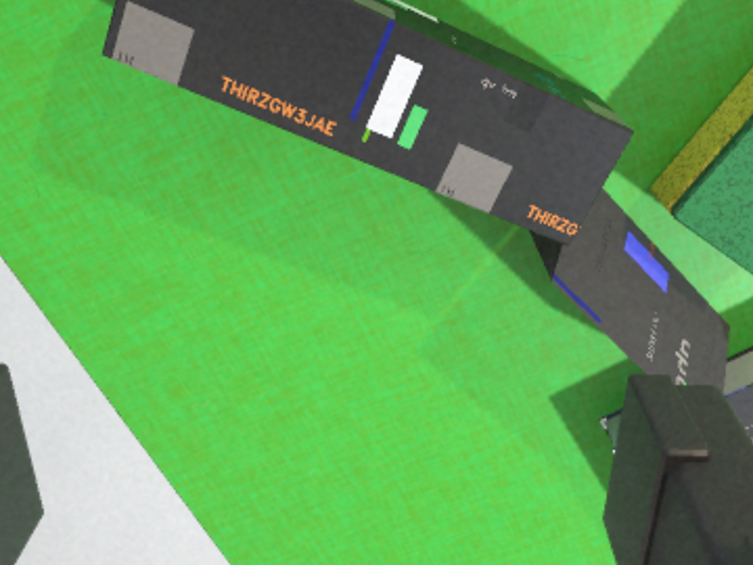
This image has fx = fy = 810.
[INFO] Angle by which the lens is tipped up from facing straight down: 27 degrees
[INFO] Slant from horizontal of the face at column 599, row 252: 60 degrees
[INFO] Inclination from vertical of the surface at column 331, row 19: 90 degrees
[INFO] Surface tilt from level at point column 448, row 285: 0 degrees
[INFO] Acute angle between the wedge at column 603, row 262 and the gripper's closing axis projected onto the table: 44 degrees
